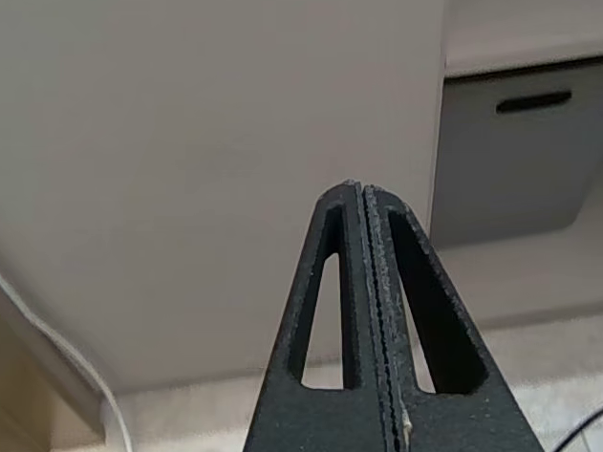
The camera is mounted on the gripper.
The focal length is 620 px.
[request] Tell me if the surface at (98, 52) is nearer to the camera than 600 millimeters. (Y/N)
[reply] Y
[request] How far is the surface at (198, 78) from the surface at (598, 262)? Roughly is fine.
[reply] 653 millimeters
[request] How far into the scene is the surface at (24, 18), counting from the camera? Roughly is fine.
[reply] 359 millimeters
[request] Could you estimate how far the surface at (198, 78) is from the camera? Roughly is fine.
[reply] 416 millimeters
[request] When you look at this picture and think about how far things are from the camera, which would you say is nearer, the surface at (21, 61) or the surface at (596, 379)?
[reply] the surface at (21, 61)
